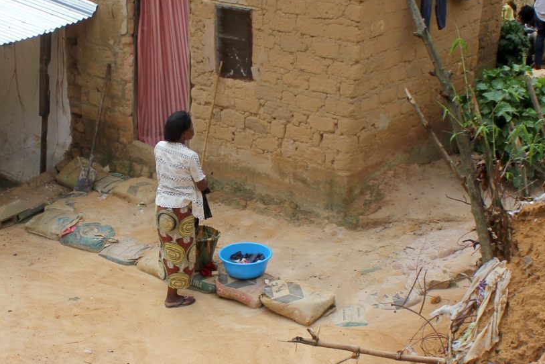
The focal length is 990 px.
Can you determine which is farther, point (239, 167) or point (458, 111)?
point (239, 167)

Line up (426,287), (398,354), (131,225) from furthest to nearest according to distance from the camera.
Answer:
1. (131,225)
2. (426,287)
3. (398,354)

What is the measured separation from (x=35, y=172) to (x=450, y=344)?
6000mm

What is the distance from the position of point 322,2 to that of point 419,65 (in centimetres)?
129

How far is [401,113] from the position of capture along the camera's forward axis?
366 inches

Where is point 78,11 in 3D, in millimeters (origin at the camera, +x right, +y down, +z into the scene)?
(-1909, -1671, 9711)

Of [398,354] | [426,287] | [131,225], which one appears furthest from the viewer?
[131,225]

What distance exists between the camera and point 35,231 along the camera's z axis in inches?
369

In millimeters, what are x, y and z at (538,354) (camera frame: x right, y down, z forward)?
(1558, 1018, 5940)

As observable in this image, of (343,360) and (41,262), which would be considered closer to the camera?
(343,360)

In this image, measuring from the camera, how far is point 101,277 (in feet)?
27.8

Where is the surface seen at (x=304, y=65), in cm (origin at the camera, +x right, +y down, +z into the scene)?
(27, -102, 881)

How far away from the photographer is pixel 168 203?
755cm

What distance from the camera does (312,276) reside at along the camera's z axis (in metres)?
8.15

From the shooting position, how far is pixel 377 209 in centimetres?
902

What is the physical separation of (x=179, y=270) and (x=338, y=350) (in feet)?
5.10

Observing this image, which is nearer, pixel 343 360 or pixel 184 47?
pixel 343 360

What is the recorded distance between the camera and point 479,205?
6.76 meters

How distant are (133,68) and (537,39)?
4.21 m

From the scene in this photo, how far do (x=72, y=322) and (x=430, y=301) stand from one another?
2734 millimetres

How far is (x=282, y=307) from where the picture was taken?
761 centimetres

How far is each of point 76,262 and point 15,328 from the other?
1385 mm

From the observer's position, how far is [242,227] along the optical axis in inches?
358
